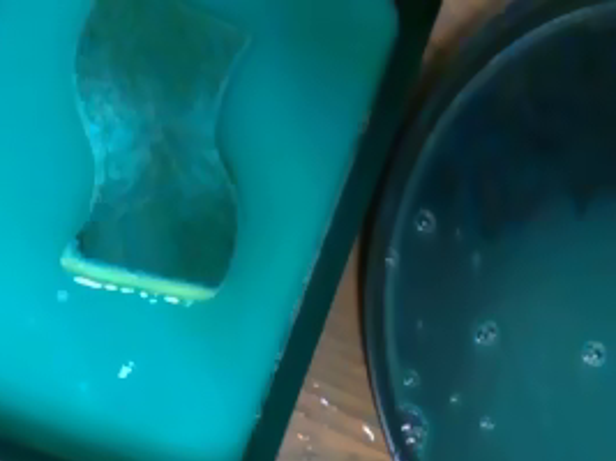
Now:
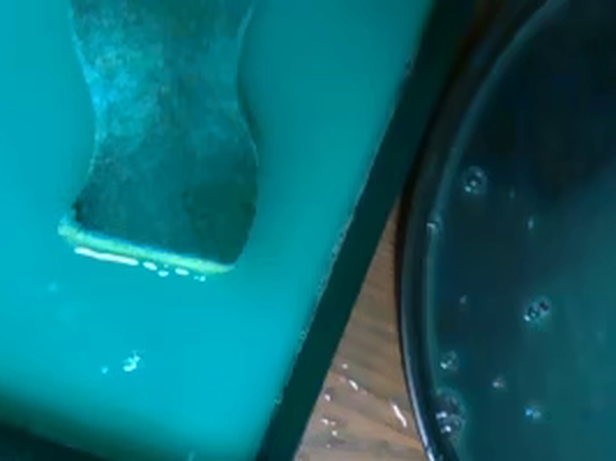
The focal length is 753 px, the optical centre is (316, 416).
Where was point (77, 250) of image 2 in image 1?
[76, 279]
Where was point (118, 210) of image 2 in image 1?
[115, 242]
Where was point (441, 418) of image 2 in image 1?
[405, 430]
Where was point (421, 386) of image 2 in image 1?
[386, 401]
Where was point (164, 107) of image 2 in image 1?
[155, 154]
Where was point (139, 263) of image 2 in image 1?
[132, 292]
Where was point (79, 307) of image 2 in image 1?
[76, 333]
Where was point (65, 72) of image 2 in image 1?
[67, 129]
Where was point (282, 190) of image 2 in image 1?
[257, 229]
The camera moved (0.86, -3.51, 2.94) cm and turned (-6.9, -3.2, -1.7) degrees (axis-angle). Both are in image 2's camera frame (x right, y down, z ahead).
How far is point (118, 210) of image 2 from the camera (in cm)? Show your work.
In image 1: (115, 242)
Lens distortion: small
Without the rotation = (115, 242) rotated by (6.9, 3.2, 1.7) degrees = (160, 141)
Shift in y = 141 - 210 = -69 px
Pixels from centre = 141 - 416 = -275 px
Depth = (focal length × move down - pixels from centre × move ahead) / shift = (753 × (-3.51) - (-275) × 2.94) / (-69) = (-2643.03 - (-808.5)) / (-69) = -1834.53 / (-69) = 26.6 cm
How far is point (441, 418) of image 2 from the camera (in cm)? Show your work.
In image 1: (405, 430)
Lens distortion: small
Without the rotation = (405, 430) rotated by (6.9, 3.2, 1.7) degrees = (449, 342)
Shift in y = 342 - 418 = -76 px
Pixels from centre = 342 - 416 = -74 px
Depth = (focal length × move down - pixels from centre × move ahead) / shift = (753 × (-3.51) - (-74) × 2.94) / (-76) = (-2643.03 - (-217.56)) / (-76) = -2425.47 / (-76) = 31.9 cm
